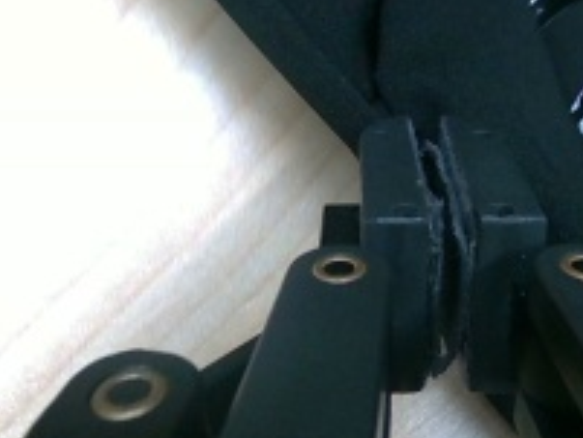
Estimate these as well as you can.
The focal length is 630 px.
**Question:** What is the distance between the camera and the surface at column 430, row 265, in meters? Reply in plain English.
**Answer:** In this image, the depth of the surface at column 430, row 265 is roughly 0.081 meters.

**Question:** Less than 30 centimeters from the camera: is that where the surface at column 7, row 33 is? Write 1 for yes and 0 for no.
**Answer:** 1

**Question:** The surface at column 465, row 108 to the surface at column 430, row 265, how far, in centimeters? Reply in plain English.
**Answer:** Measured point to point, the surface at column 465, row 108 and the surface at column 430, row 265 are 3.9 centimeters apart.

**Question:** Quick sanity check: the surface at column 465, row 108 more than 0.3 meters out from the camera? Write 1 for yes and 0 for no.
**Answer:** 0

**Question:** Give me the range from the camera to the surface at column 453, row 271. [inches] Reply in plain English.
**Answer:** The z-distance from the camera to the surface at column 453, row 271 is 3.4 inches.

